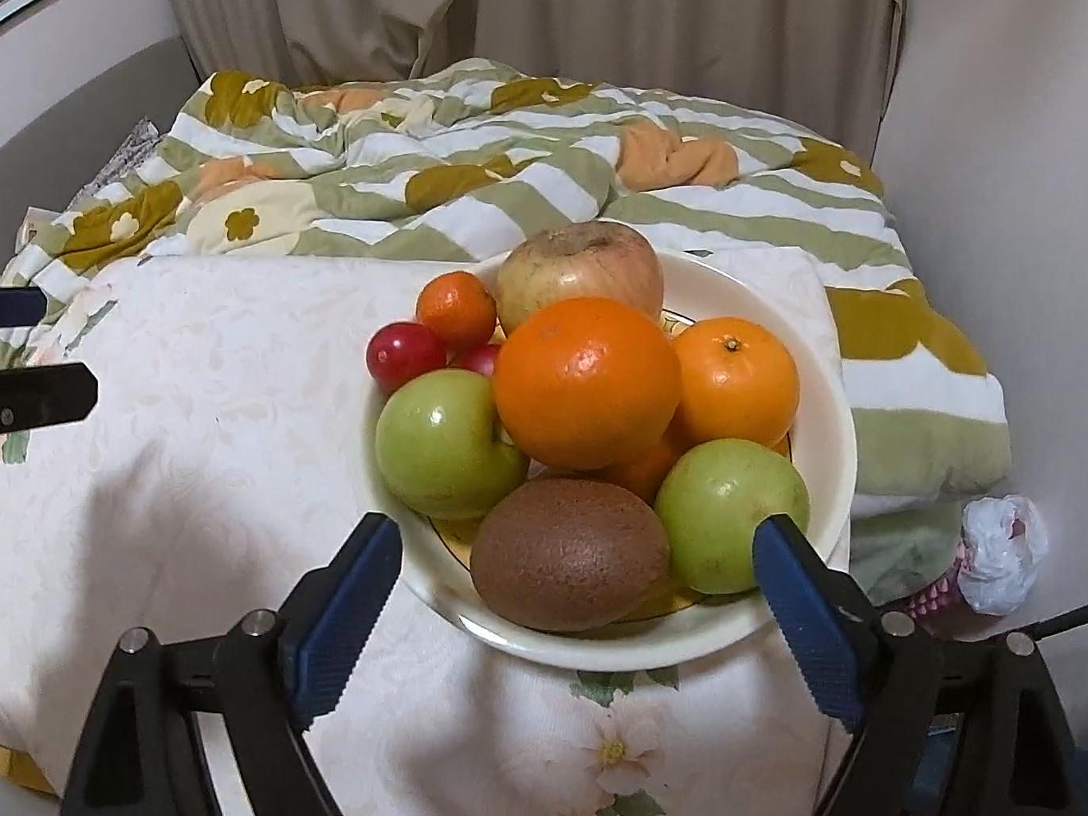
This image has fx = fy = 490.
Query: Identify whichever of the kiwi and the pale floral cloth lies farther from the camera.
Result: The pale floral cloth.
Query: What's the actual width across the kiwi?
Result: 5.9 cm.
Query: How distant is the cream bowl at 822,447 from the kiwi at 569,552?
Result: 11.5 cm.
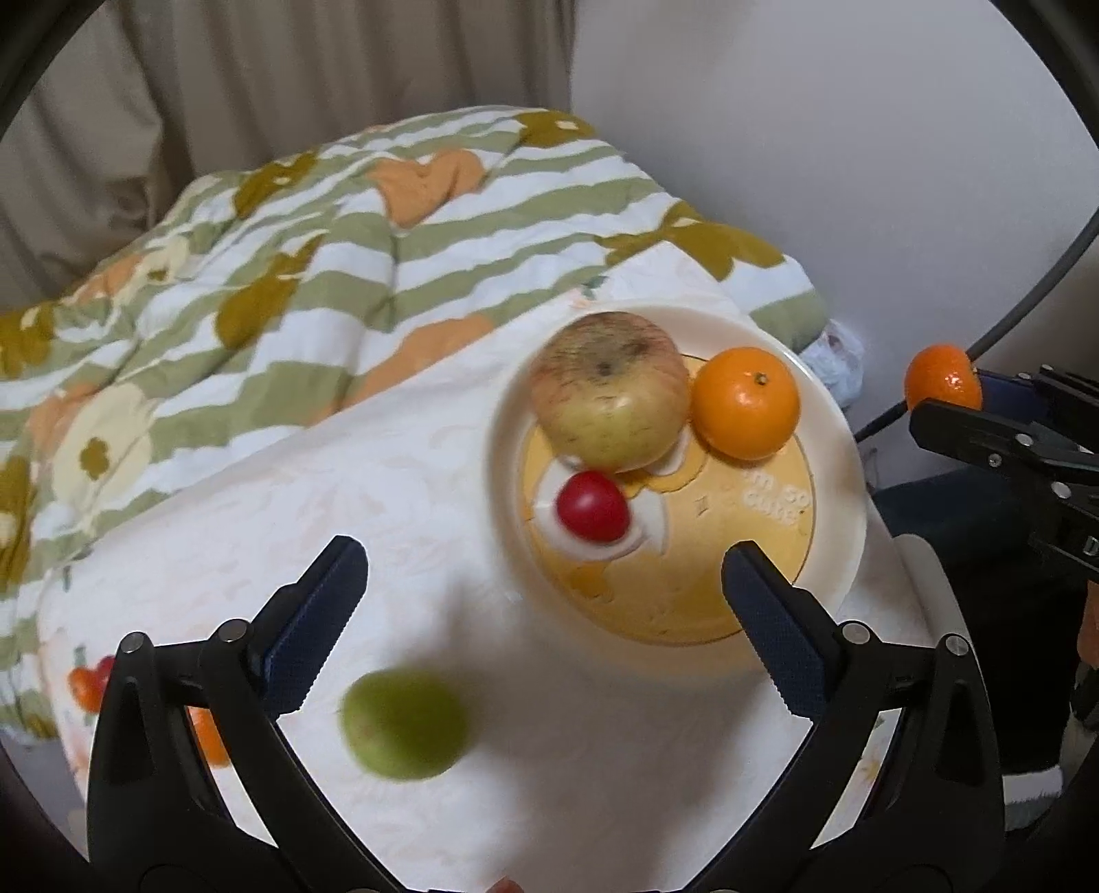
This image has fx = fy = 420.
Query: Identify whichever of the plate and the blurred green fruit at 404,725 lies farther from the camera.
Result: The plate.
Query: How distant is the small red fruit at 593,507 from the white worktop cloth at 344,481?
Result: 13.2 cm.
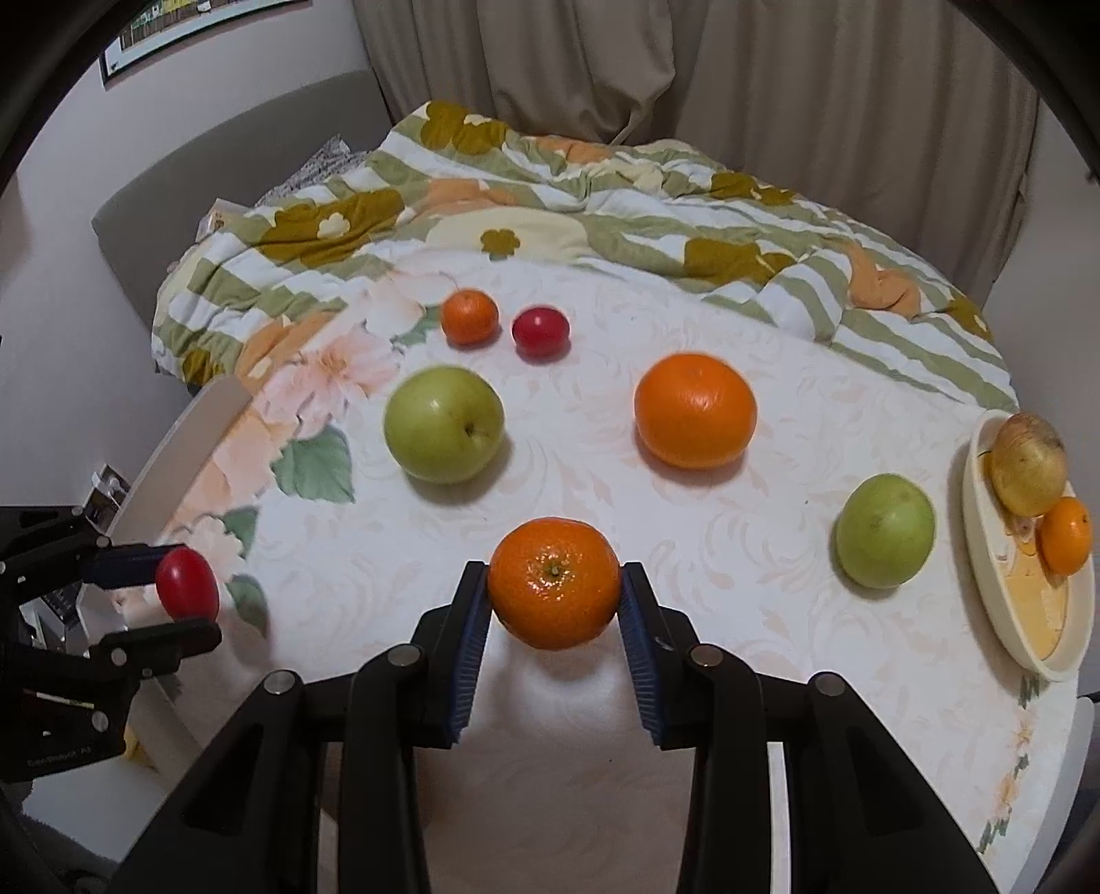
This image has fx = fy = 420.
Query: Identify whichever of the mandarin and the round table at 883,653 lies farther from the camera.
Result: The round table.
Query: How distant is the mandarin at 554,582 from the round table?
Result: 17.2 cm.
